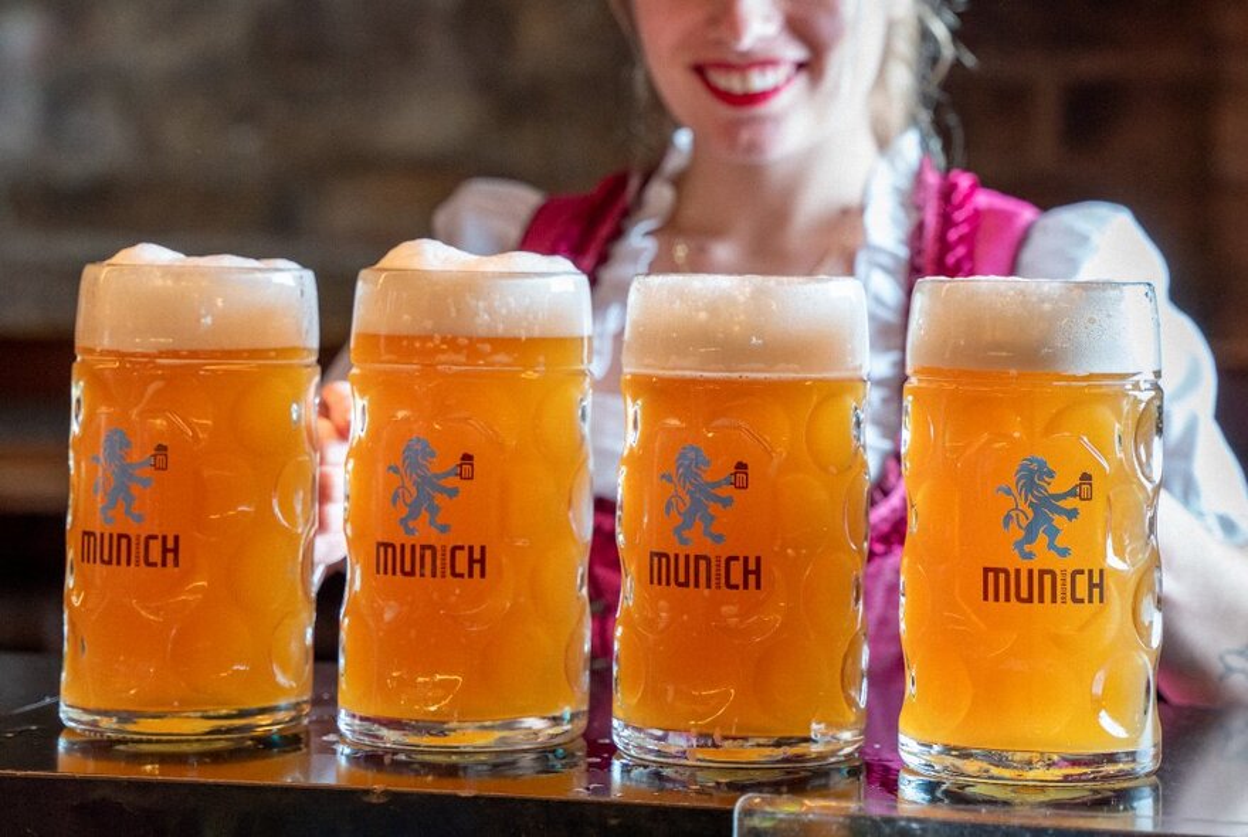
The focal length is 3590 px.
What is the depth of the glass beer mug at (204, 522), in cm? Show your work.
Edges: (201, 256), (186, 740)
Actual size ≈ 19.7 cm
Size in the image = sqrt((201 - 186)^2 + (740 - 256)^2) = 484 px
Distance = focal length * actual size / size in the image = 3590 * 19.7 / 484 = 146.1 cm
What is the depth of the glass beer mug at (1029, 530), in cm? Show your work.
Edges: (1032, 280), (1029, 784)
Actual size ≈ 19.5 cm
Size in the image = sqrt((1032 - 1029)^2 + (784 - 280)^2) = 504 px
Distance = focal length * actual size / size in the image = 3590 * 19.5 / 504 = 138.9 cm
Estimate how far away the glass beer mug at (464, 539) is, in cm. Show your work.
Edges: (476, 269), (461, 752)
Actual size ≈ 19.3 cm
Size in the image = sqrt((476 - 461)^2 + (752 - 269)^2) = 483 px
Distance = focal length * actual size / size in the image = 3590 * 19.3 / 483 = 143.5 cm
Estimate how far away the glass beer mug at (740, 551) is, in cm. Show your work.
Edges: (752, 274), (737, 767)
Actual size ≈ 19.3 cm
Size in the image = sqrt((752 - 737)^2 + (767 - 274)^2) = 493 px
Distance = focal length * actual size / size in the image = 3590 * 19.3 / 493 = 140.5 cm
